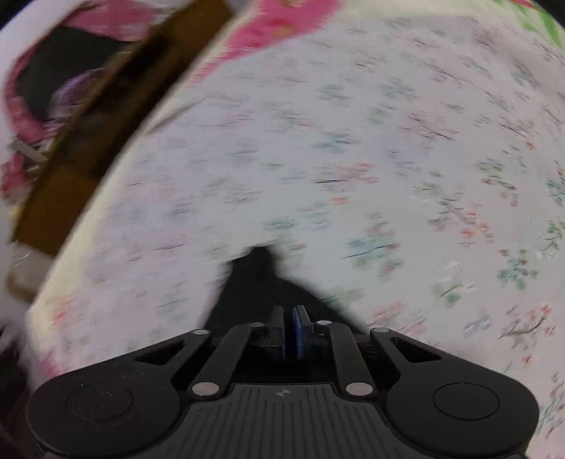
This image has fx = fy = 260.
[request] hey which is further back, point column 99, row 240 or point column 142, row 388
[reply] point column 99, row 240
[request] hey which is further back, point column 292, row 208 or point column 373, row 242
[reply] point column 292, row 208
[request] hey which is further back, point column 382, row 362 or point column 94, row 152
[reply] point column 94, row 152
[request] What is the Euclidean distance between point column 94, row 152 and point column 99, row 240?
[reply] 495 mm
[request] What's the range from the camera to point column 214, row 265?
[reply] 287 mm
